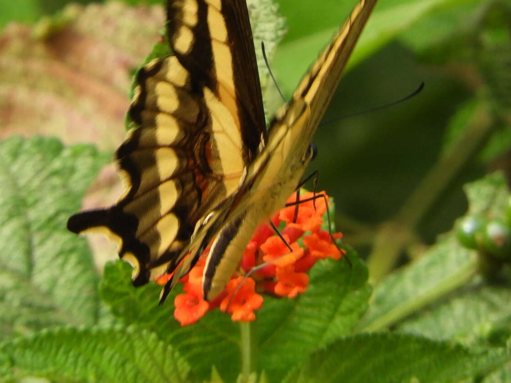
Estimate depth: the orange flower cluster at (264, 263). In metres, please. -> 0.224
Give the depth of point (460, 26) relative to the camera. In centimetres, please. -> 32.6
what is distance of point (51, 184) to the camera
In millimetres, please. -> 259
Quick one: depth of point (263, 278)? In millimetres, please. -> 227
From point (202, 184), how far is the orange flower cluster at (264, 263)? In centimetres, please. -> 2.2
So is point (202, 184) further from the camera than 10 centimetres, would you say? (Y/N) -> Y
